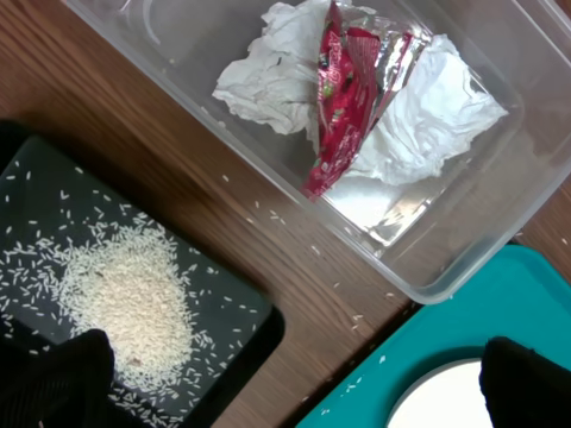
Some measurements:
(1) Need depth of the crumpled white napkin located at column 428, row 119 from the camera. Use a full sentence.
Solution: The distance between the camera and the crumpled white napkin located at column 428, row 119 comes out to 12 in.
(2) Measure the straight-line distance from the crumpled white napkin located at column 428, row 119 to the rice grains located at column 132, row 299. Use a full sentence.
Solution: The distance from the crumpled white napkin located at column 428, row 119 to the rice grains located at column 132, row 299 is 11 in.
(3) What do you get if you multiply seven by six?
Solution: Seven multiplied by six is forty-two.
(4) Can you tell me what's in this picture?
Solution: On a brown wood-grain surface there is a clear plastic container holding crumpled white paper and a shiny wrapper, a dark tray with a pile of rice, and a coloured tray with a round white object on it, with dark gripper fingers at the edges.
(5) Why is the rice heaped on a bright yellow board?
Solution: The rice is actually heaped on a black or very dark surface, not a bright yellow one.
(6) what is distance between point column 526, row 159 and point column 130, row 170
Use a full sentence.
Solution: Point column 526, row 159 and point column 130, row 170 are 13 in apart.
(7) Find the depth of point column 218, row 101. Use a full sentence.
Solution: From where the picture was taken, point column 218, row 101 is about 12 in away.
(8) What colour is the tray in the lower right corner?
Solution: The tray in the lower right corner is teal.
